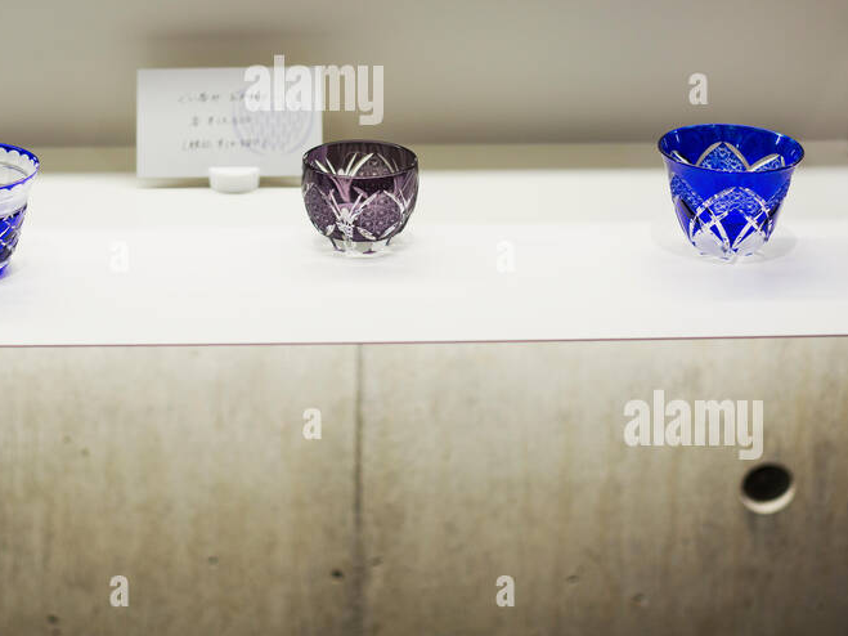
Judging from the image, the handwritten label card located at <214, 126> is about 0.10 m long.
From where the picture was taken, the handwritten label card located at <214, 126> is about 1.12 m away.
